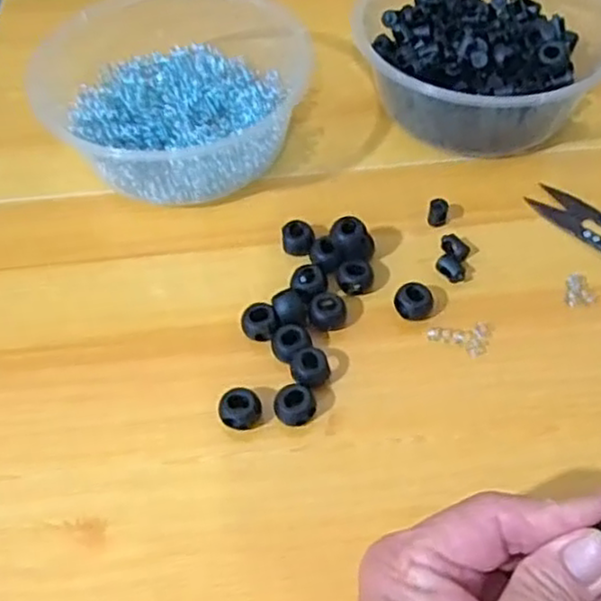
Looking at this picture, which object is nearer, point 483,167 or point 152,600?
point 152,600

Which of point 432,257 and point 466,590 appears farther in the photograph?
point 432,257

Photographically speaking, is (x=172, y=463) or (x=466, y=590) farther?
(x=172, y=463)

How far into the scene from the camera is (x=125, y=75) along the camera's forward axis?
1.286ft

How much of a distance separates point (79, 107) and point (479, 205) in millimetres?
219

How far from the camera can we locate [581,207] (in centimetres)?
35.8

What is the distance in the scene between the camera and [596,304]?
1.065 ft

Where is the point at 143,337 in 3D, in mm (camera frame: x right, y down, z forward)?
(-73, 17, 325)

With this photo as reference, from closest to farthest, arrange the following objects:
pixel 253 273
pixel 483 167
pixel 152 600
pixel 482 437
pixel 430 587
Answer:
pixel 430 587
pixel 152 600
pixel 482 437
pixel 253 273
pixel 483 167

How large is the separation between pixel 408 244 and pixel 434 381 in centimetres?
7.7

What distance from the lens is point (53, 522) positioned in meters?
0.278

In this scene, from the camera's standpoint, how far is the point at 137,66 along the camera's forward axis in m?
0.396

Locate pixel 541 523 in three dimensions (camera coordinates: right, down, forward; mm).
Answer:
(72, 67, 209)

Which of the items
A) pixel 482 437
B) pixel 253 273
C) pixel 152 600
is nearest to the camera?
pixel 152 600

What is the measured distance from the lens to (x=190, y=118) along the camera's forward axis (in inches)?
15.27

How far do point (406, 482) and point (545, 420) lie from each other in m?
0.066

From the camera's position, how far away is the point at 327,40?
44.8 centimetres

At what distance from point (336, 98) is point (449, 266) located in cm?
14.3

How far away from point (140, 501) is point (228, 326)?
8.9cm

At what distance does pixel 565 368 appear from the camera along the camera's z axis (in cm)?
30.7

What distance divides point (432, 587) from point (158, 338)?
0.568ft

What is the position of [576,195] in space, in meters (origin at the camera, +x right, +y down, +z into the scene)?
(0.143, -0.054, 0.363)

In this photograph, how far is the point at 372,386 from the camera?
308mm
